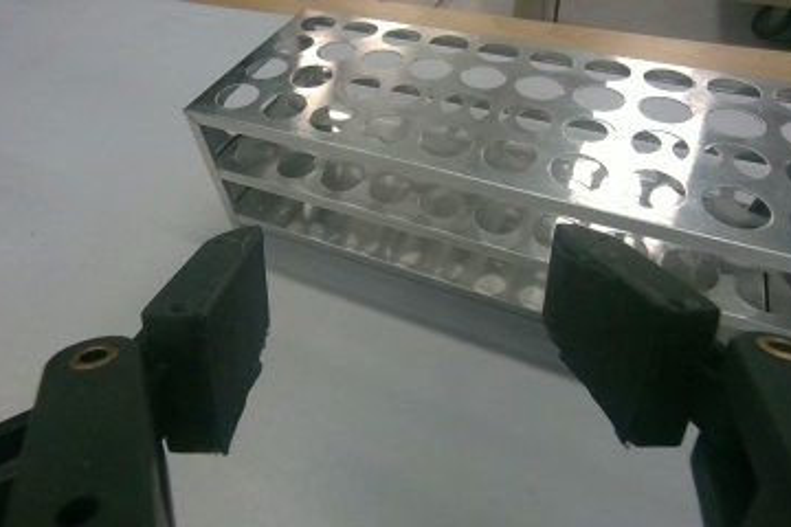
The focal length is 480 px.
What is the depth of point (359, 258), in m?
0.226
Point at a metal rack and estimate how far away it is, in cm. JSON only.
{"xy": [521, 141], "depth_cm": 17.0}
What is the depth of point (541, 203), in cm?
15.6
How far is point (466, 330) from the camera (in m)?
0.207
